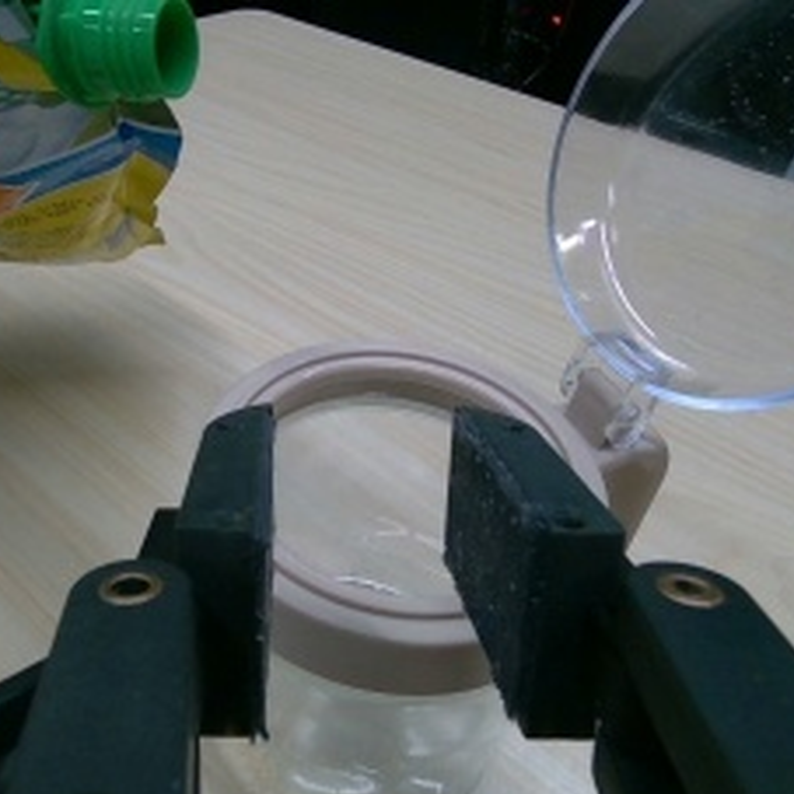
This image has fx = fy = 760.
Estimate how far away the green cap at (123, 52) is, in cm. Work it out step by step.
Real size: about 2.5 cm
Edge pixels: (40, 52), (197, 52)
Apparent size = 197 - 40 = 157 px
Distance = focal length * real size / apparent size = 760 * 2.5 / 157 = 12.1 cm
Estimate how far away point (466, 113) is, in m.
0.542
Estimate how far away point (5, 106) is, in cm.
14.6
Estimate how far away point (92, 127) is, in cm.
16.9
